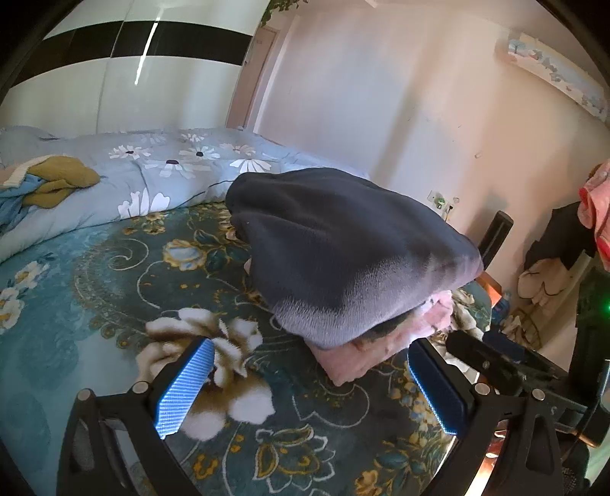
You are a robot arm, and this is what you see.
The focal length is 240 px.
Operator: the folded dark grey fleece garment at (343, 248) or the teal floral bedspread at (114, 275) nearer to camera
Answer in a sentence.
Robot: Depth-wise, of the folded dark grey fleece garment at (343, 248) and the teal floral bedspread at (114, 275), the nearer is the folded dark grey fleece garment.
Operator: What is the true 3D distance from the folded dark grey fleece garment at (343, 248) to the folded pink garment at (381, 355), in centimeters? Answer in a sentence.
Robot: The segment joining the folded dark grey fleece garment at (343, 248) and the folded pink garment at (381, 355) has a length of 16.4 cm.
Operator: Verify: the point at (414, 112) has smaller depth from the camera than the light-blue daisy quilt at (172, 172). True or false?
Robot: False
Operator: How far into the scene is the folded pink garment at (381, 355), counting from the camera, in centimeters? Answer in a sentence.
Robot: From the lens, the folded pink garment at (381, 355) is about 25.5 cm away.
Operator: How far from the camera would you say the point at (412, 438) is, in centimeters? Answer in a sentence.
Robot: The range from the camera to the point at (412, 438) is 20.5 cm.
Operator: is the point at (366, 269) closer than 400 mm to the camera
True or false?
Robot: True
